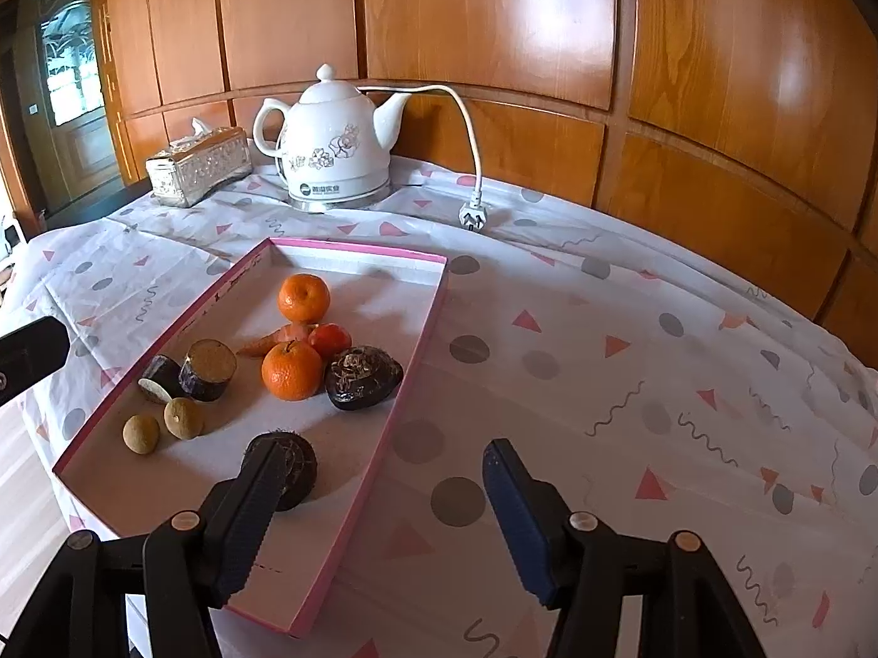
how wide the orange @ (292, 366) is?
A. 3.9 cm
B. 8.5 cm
A
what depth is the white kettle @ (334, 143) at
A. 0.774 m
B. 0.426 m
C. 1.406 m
B
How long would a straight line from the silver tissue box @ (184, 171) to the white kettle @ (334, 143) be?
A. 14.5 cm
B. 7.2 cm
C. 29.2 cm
C
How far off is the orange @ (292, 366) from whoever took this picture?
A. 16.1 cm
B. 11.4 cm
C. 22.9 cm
C
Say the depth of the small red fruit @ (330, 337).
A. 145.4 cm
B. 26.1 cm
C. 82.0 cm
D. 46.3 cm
B
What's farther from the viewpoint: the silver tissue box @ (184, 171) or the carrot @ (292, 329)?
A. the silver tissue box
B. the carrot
A
